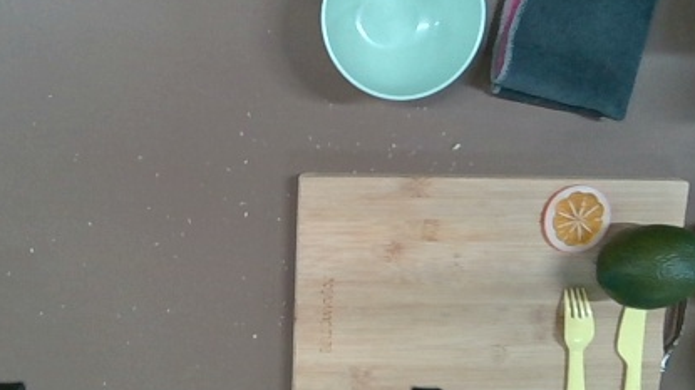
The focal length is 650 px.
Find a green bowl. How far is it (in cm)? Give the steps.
Pixel: (402, 0)
Edges: (322, 15), (484, 15)
Size in pixels = 484 - 322 = 162 px
Real size ≈ 11.8 cm
Depth = focal length * real size / size in pixels = 650 * 11.8 / 162 = 47.3 cm
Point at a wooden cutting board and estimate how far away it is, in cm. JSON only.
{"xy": [432, 280], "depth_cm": 54.4}
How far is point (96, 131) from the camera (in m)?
0.53
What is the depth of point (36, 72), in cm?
51.8
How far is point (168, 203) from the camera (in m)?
0.54
